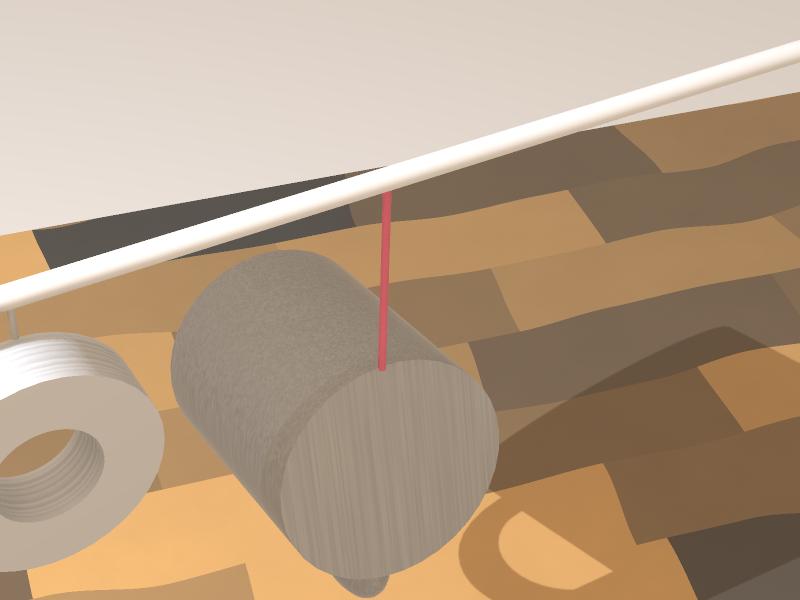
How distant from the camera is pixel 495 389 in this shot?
2.529 ft

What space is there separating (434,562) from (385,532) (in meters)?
0.14

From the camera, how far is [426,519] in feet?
1.85

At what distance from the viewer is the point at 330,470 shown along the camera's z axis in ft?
1.76

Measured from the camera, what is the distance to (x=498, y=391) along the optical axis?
0.77 meters

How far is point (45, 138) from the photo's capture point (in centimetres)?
228.8

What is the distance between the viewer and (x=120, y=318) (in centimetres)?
80.0

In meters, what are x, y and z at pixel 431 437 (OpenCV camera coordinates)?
(0.010, 0.044, 0.552)

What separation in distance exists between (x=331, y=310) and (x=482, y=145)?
0.10m

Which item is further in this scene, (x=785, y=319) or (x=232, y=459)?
(x=785, y=319)

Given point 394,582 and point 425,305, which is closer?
point 394,582

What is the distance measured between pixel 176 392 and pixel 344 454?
0.304 ft

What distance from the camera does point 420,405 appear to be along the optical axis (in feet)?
1.79

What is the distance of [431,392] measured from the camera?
545 millimetres

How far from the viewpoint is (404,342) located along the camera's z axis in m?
0.55

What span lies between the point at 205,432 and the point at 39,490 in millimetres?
116

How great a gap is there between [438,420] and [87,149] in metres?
1.79

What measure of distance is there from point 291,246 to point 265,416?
306 mm

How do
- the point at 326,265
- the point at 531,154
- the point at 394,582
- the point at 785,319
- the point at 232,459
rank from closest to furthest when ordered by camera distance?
the point at 232,459, the point at 326,265, the point at 394,582, the point at 785,319, the point at 531,154

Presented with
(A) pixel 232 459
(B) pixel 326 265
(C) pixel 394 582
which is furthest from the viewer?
(C) pixel 394 582

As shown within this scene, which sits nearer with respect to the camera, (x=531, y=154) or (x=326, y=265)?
(x=326, y=265)

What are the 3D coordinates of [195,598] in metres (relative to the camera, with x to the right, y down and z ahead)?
(-0.079, 0.116, 0.677)

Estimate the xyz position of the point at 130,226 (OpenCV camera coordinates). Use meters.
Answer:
(-0.132, -0.036, 0.851)
